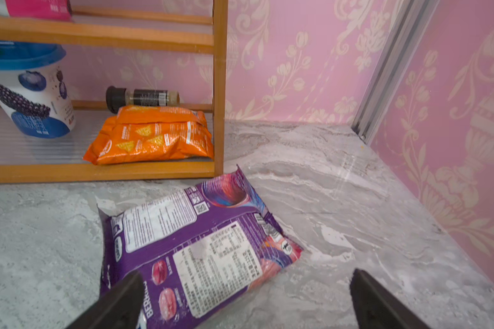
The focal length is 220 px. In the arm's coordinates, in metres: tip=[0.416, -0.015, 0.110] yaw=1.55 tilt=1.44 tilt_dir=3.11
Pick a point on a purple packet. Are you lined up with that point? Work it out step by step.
Purple packet: at (203, 241)
Where the gripper would land if lowered straight down: below the image
Gap right in the image ~ -0.032 m
Gap up in the image ~ 0.064 m
Image right, in the arm's axes = (cos(yaw), sin(yaw)) = (cos(1.55), sin(1.55)) = (0.021, 1.000)
Image up, in the arm's axes = (-sin(yaw), cos(yaw)) = (-1.000, 0.021)
Move = gap right * image right + gap up * image up = -0.032 * (0.021, 1.000) + 0.064 * (-1.000, 0.021) = (-0.065, -0.031) m
New position = tip + move = (0.416, -0.015) + (-0.065, -0.031) = (0.351, -0.046) m
Length of the move = sqrt((-0.065)**2 + (-0.031)**2) = 0.072 m
Lined up (within 0.02 m)? 0.072 >= 0.02, so no
